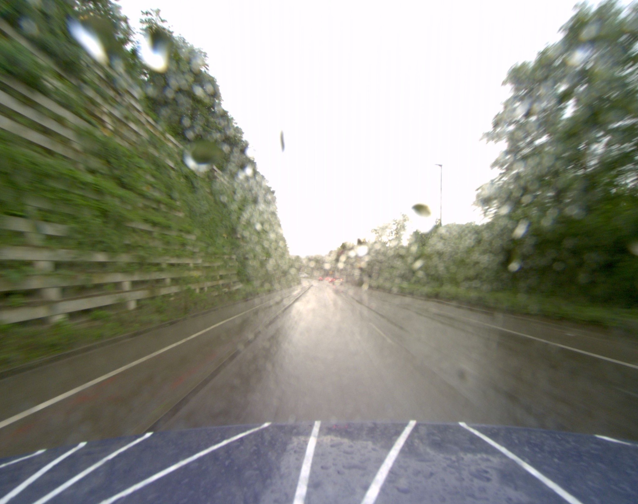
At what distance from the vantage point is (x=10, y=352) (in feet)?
14.9

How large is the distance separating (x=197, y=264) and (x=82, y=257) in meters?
6.72

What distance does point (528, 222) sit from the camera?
7772mm

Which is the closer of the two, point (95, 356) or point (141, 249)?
point (95, 356)

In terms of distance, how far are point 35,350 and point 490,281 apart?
48.1 feet

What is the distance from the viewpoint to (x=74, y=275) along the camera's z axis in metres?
6.85

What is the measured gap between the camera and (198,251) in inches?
562

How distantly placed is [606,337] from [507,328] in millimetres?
2214

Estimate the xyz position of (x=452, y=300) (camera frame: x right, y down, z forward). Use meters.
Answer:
(6.41, 2.37, 13.39)

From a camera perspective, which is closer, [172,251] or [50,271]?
[50,271]

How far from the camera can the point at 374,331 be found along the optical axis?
8343mm

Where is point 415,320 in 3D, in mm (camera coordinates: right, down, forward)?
(3520, 2506, 10081)

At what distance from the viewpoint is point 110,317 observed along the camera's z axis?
762 centimetres

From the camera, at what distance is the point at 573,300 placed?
8.28 m

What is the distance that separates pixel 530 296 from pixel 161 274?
13746 millimetres

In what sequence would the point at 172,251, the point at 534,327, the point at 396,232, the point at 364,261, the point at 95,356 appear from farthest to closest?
1. the point at 364,261
2. the point at 396,232
3. the point at 172,251
4. the point at 534,327
5. the point at 95,356

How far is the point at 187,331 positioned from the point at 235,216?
56.5ft

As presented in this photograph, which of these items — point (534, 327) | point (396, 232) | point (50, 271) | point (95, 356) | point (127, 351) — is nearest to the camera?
point (95, 356)

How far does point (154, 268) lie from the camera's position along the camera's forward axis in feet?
34.5

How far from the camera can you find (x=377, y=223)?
40081mm

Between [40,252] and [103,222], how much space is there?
2333 millimetres

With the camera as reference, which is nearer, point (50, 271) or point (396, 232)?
point (50, 271)

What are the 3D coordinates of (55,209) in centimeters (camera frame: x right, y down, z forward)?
(-609, -96, 660)
